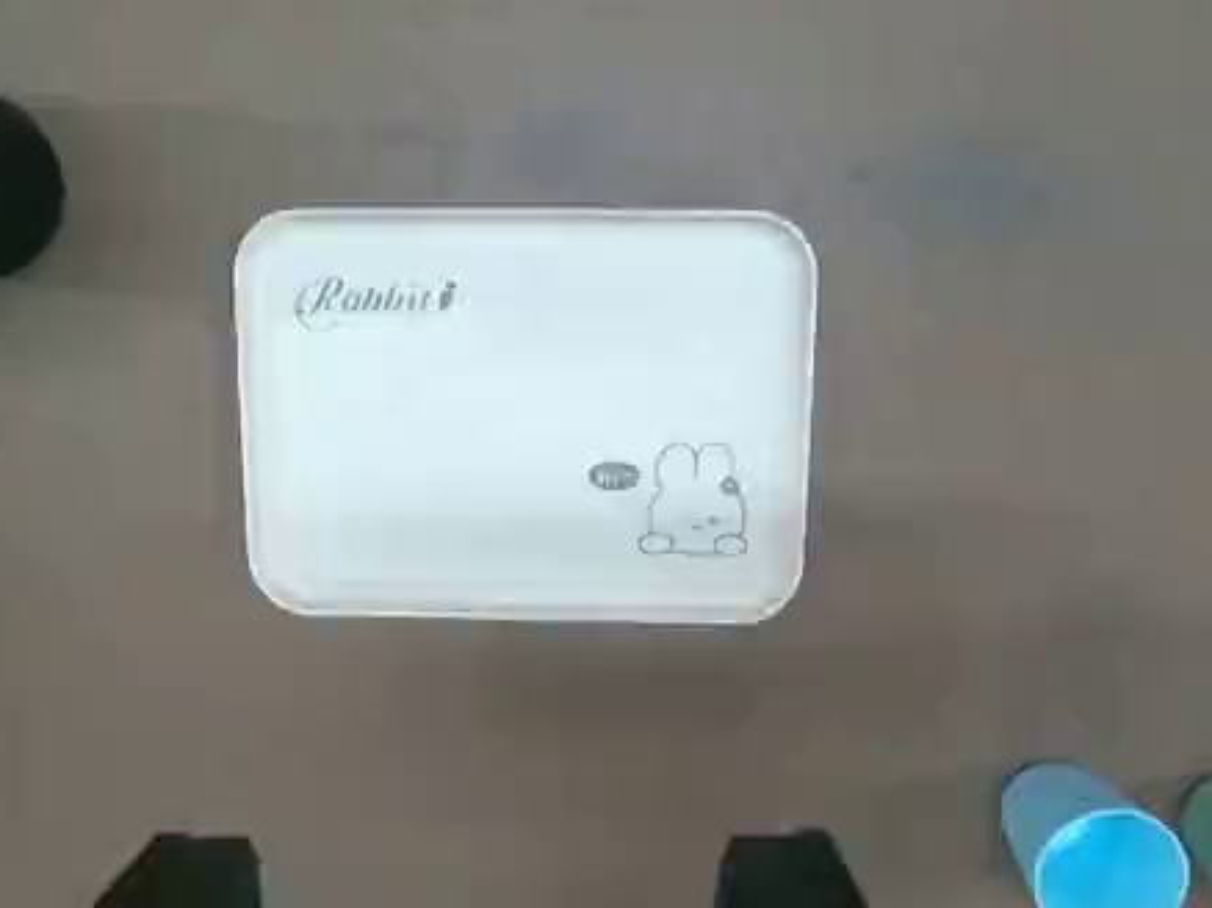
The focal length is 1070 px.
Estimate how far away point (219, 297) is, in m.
0.580
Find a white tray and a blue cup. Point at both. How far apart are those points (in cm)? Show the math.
White tray: at (527, 416), depth ~ 58.5 cm
Blue cup: at (1094, 859), depth ~ 57.5 cm
Difference in the image plane ~ 38.9 cm
Depth difference = 58.5 - 57.5 = 1.0 cm
Distance = sqrt(difference in the image plane**2 + depth difference**2) = sqrt(38.9**2 + 1.0**2) = 38.9 cm
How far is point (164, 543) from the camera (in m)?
0.609
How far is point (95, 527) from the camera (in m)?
0.609
